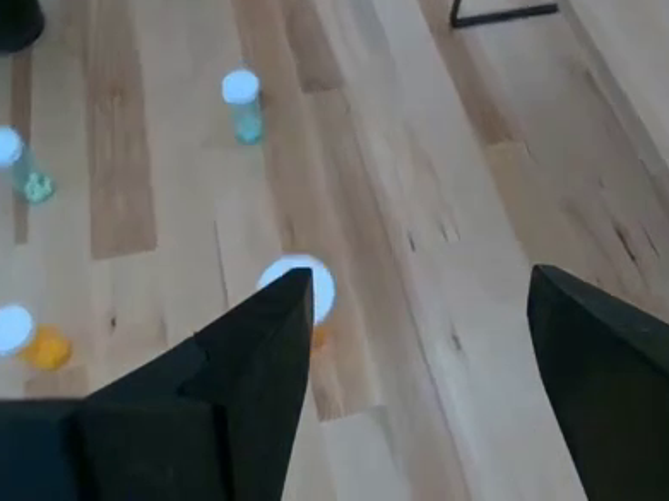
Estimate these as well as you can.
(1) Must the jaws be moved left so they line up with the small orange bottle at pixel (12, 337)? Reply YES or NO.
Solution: YES.
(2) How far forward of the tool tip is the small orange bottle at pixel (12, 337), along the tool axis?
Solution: 16.3 centimetres.
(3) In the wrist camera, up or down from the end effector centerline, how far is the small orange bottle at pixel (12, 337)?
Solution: 12.4 centimetres down.
